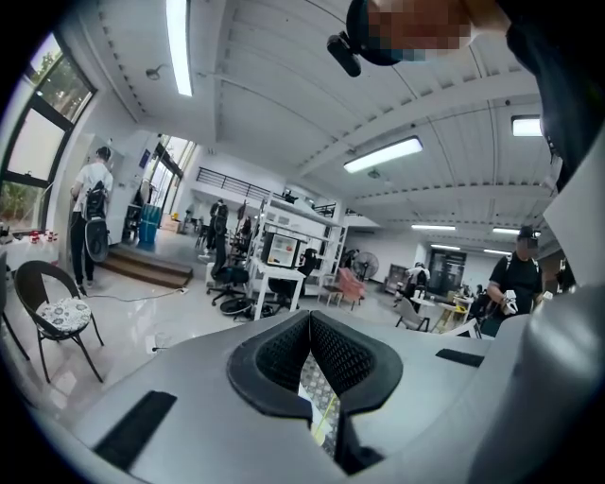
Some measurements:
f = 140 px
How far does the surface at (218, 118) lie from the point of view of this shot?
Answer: About 5.6 ft from the camera.
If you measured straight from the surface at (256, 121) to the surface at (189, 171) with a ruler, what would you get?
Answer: 17.4 ft or so.
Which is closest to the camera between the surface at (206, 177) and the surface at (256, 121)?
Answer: Pretty sure it's the surface at (256, 121).
